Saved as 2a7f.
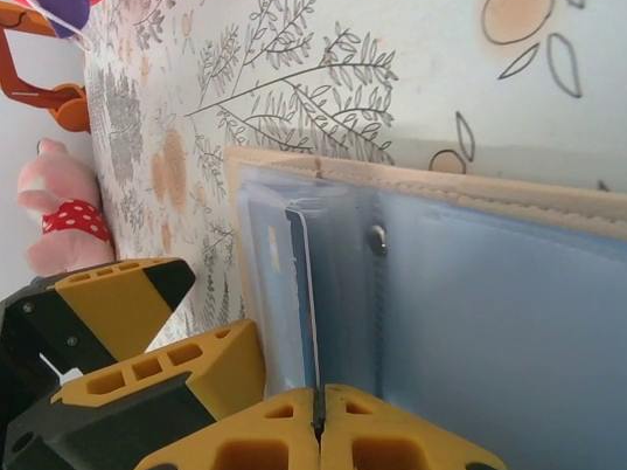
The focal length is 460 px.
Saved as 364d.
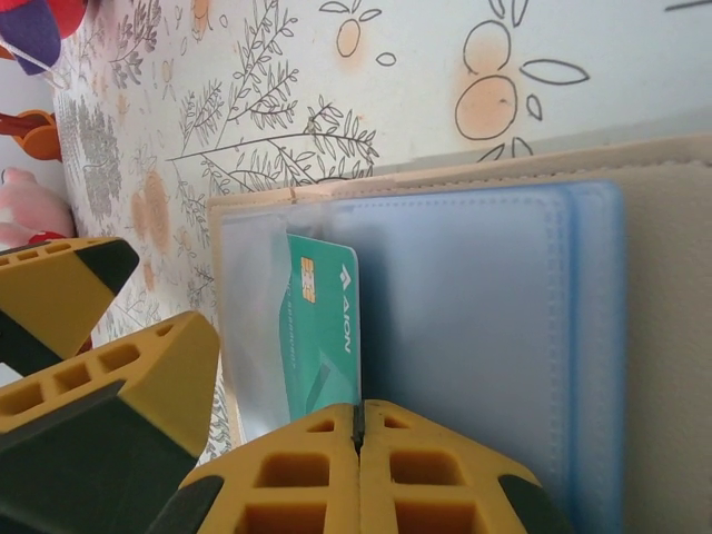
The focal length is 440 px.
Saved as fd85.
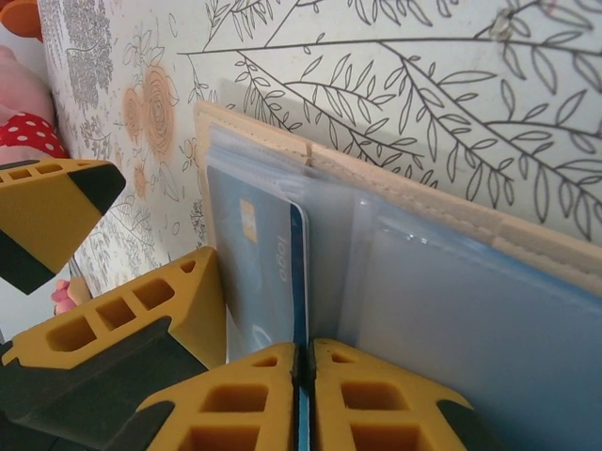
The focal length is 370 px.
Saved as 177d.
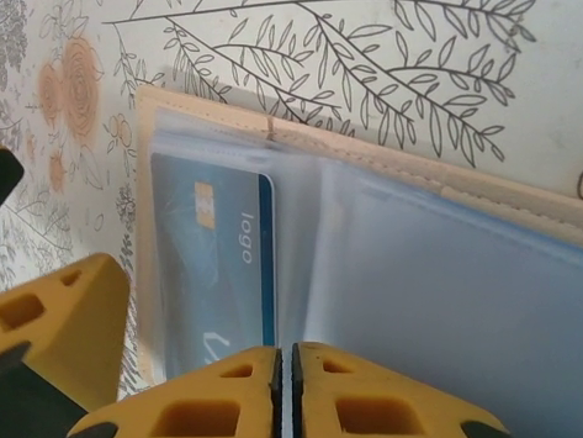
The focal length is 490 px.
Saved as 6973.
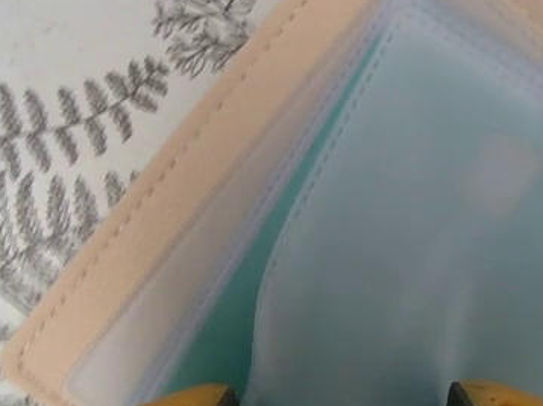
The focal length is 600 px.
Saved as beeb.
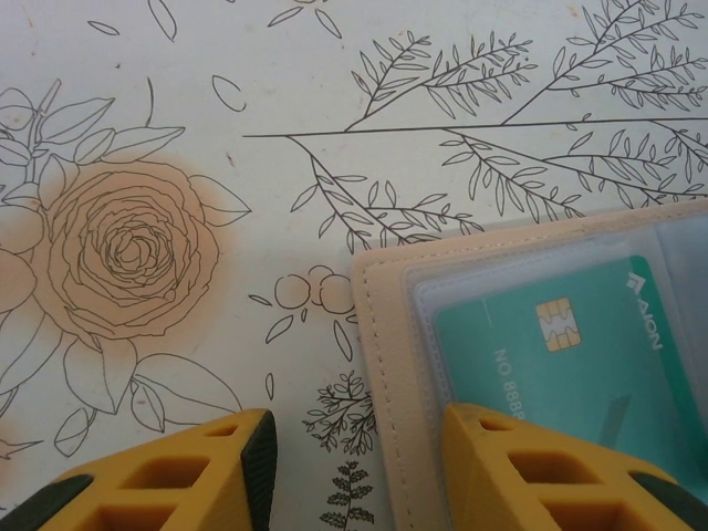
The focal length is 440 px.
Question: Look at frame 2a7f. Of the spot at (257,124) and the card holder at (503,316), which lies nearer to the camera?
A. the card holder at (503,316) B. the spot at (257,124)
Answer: A. the card holder at (503,316)

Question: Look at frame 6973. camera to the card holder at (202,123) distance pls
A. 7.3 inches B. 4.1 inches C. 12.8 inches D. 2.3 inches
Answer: B. 4.1 inches

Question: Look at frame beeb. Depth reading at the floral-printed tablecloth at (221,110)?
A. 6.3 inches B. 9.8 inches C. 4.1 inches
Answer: C. 4.1 inches

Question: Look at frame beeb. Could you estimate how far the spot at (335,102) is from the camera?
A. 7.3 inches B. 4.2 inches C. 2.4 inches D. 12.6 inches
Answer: B. 4.2 inches

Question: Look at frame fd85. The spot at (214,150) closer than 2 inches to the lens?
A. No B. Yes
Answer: A. No

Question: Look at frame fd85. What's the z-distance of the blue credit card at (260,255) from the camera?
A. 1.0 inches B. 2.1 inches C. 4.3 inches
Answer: C. 4.3 inches

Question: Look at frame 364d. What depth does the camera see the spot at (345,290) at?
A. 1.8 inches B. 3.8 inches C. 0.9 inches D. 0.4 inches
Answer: B. 3.8 inches

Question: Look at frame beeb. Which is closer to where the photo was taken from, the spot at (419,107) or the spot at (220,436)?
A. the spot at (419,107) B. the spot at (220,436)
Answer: B. the spot at (220,436)

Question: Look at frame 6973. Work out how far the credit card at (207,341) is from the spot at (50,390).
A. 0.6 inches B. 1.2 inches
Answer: B. 1.2 inches

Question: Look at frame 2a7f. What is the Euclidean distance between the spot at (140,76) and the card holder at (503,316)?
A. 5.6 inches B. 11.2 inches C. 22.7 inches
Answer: B. 11.2 inches

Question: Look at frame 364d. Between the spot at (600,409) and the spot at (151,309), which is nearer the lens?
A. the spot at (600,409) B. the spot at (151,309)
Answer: A. the spot at (600,409)

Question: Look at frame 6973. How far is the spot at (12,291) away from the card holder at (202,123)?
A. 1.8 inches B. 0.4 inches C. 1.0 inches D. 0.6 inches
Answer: A. 1.8 inches

